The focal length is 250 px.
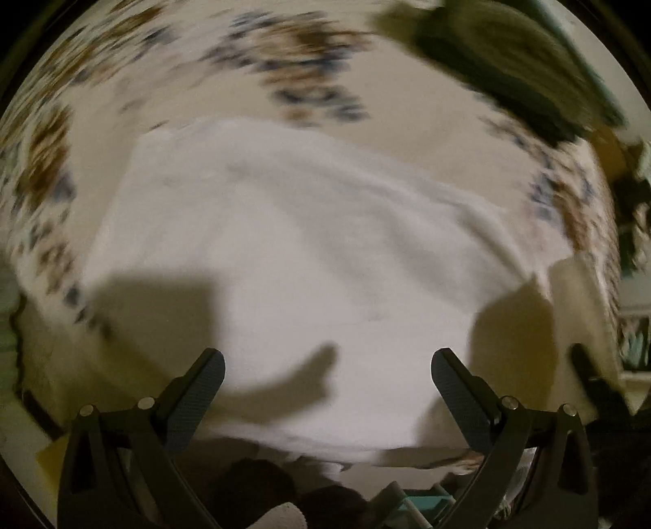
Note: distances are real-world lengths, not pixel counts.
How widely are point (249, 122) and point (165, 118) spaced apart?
84mm

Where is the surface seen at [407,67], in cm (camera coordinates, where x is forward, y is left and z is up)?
(20.6, -9.5, 24.2)

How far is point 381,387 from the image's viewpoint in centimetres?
15.9

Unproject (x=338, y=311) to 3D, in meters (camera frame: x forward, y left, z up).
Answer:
(0.159, -0.008, -0.023)

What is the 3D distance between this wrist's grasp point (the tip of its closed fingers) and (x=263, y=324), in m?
0.043

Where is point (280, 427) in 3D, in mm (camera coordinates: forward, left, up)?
(146, 30, -103)

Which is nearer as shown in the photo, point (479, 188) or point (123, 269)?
point (123, 269)

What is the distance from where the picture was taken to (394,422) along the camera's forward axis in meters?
0.159

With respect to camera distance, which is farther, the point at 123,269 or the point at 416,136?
the point at 416,136

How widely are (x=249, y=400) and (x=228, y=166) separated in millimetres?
157

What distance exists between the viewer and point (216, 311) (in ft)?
0.475

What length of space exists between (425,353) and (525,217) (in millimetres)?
191

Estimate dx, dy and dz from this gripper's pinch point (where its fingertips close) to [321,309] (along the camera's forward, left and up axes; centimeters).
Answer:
(2.7, 0.2, 1.3)

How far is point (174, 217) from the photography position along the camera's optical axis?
142 millimetres

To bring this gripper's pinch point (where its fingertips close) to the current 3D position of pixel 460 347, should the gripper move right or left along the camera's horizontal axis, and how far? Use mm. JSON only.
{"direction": "right", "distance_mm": 110}

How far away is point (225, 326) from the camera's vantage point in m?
0.144

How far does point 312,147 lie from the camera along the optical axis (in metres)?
0.166

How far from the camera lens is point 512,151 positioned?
0.218 metres

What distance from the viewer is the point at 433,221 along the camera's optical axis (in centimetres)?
17.7

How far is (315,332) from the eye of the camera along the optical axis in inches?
6.11

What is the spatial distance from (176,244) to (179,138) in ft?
0.280

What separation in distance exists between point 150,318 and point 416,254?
0.630ft

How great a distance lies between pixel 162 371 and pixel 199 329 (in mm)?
45

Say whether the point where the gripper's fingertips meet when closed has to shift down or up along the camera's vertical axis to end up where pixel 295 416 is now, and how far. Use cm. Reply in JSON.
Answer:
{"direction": "down", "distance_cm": 5.9}
